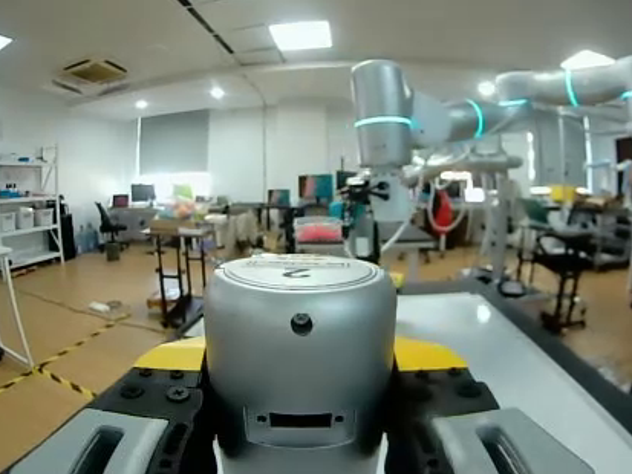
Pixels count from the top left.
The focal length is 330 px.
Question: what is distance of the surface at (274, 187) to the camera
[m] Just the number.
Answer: 4.84

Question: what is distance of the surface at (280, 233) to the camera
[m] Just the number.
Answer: 4.65

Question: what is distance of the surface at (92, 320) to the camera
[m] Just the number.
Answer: 2.11

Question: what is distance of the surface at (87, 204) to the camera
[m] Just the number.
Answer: 4.35

